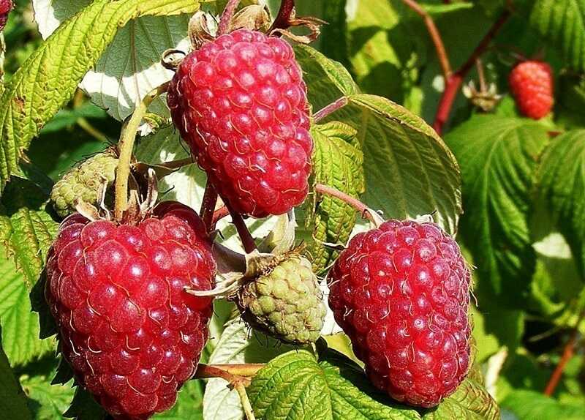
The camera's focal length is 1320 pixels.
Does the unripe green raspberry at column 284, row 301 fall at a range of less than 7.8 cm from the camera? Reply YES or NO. NO
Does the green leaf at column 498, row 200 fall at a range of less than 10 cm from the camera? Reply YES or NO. NO
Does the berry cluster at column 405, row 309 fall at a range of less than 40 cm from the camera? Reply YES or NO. YES
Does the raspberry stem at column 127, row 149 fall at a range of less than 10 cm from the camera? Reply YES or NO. NO
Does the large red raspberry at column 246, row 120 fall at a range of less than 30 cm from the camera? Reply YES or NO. YES
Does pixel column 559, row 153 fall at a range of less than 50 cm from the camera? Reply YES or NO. YES
